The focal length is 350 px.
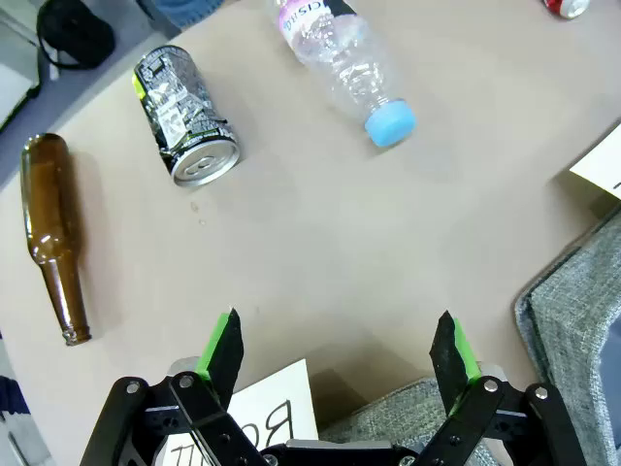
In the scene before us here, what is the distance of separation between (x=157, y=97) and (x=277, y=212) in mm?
126

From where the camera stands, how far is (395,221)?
0.239m

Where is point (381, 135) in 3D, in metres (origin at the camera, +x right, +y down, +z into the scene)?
(0.042, -0.076, 0.220)

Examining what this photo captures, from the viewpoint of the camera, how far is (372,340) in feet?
0.767

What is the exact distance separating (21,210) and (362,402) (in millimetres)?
395

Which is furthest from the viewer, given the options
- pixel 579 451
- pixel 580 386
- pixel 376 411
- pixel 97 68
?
pixel 97 68

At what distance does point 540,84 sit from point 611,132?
0.082 m

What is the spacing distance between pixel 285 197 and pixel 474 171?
140 mm

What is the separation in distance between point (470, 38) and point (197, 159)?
247 mm

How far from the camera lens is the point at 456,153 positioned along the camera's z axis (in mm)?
238

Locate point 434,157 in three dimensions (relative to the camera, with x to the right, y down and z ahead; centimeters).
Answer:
(8.5, -6.8, 23.9)

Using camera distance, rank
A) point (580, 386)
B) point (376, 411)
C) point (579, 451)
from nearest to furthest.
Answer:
point (579, 451) < point (580, 386) < point (376, 411)

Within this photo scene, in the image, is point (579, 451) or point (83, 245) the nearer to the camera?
point (579, 451)

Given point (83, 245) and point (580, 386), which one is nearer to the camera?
point (580, 386)

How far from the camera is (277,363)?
0.789 feet

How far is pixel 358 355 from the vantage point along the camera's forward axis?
9.21 inches

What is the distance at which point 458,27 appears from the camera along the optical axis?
0.247 metres

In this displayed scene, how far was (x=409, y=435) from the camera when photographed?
208 mm

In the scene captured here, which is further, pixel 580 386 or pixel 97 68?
pixel 97 68

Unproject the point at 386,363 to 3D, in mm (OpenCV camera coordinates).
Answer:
(48, 78, 231)

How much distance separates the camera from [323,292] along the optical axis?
0.789 feet

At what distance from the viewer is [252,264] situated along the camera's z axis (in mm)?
249

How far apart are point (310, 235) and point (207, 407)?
172mm
